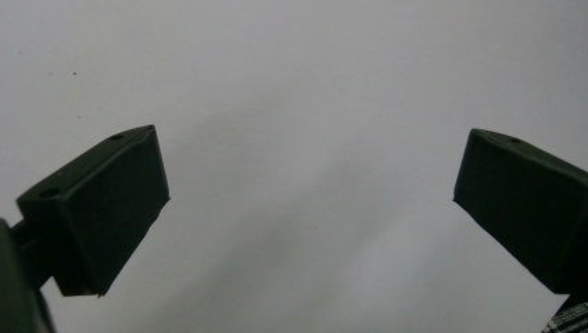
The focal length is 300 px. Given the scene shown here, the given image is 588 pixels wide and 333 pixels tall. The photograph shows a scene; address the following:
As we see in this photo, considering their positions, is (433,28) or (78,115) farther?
(433,28)

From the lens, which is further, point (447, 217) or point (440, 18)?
point (440, 18)

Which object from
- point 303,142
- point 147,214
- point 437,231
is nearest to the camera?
point 147,214

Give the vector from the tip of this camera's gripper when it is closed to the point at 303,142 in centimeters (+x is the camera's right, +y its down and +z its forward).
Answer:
(0.1, -1.0, 7.1)

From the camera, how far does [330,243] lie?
153 mm

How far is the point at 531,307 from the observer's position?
0.466 feet

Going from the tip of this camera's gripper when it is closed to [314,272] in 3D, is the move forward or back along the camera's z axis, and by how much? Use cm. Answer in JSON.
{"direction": "forward", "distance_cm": 3.8}

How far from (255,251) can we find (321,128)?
0.082 m

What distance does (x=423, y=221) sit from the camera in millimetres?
159

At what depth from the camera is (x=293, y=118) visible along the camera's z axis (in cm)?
18.6

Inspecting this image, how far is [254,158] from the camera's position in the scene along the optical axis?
17.3 cm

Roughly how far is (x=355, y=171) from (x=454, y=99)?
88mm

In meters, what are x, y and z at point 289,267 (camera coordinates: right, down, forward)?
(-0.002, 0.049, 0.147)

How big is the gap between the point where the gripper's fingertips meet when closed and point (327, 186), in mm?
62

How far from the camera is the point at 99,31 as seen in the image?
0.701 ft

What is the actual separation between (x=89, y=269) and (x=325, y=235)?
111 millimetres

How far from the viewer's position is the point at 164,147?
174 millimetres

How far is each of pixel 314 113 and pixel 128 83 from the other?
0.400 feet

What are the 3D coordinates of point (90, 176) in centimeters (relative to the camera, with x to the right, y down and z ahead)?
(-4.1, 0.2, 6.1)

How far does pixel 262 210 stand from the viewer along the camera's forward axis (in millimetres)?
159

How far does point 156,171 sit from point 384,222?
0.118 meters

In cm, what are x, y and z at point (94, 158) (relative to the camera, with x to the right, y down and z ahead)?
(-4.5, -0.2, 6.8)

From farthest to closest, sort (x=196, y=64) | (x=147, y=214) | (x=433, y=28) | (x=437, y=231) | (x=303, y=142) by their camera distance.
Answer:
1. (x=433, y=28)
2. (x=196, y=64)
3. (x=303, y=142)
4. (x=437, y=231)
5. (x=147, y=214)

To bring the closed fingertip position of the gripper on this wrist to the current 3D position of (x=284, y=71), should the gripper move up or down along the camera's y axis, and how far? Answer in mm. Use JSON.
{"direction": "up", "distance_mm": 59}

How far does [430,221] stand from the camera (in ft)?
0.523

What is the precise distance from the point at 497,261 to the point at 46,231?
18.0 centimetres
